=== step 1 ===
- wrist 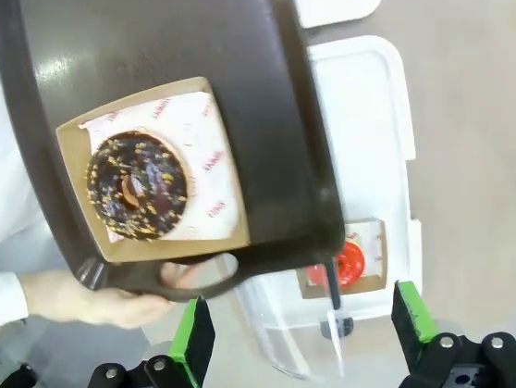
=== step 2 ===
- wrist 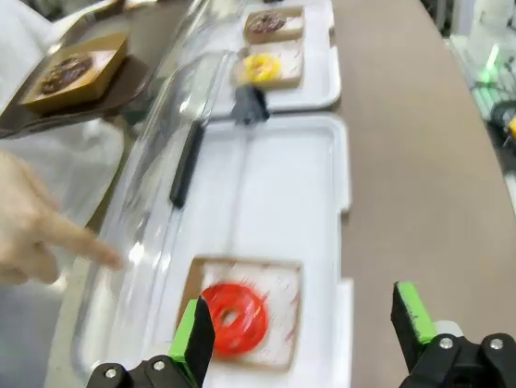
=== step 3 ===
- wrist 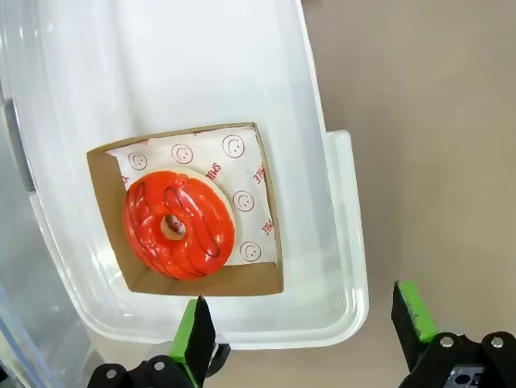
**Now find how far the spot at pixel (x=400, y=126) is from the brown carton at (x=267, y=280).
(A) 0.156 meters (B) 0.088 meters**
(A) 0.156 meters

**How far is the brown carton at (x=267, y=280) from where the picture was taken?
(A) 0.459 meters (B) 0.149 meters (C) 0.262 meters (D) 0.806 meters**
(C) 0.262 meters

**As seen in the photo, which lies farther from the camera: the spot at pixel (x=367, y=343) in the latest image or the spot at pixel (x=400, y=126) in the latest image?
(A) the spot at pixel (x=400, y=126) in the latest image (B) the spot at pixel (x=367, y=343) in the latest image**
(B) the spot at pixel (x=367, y=343) in the latest image

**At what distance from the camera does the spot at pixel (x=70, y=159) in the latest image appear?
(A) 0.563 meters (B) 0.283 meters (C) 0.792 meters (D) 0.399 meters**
(B) 0.283 meters

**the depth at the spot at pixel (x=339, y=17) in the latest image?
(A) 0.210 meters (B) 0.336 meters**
(A) 0.210 meters

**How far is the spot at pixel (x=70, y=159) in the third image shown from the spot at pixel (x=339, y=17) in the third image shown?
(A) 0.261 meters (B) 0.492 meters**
(A) 0.261 meters

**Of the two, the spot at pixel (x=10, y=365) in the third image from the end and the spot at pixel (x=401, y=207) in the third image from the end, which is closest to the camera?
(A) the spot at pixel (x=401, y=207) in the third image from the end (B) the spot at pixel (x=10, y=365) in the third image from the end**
(A) the spot at pixel (x=401, y=207) in the third image from the end

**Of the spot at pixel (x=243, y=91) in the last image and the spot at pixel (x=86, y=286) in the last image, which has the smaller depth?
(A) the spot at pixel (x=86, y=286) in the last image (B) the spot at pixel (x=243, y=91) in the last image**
(B) the spot at pixel (x=243, y=91) in the last image

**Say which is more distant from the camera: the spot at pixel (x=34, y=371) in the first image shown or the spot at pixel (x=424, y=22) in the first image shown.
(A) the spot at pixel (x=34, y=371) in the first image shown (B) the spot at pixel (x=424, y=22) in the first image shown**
(A) the spot at pixel (x=34, y=371) in the first image shown

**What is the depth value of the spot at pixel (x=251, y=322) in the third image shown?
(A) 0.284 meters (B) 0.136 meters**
(A) 0.284 meters

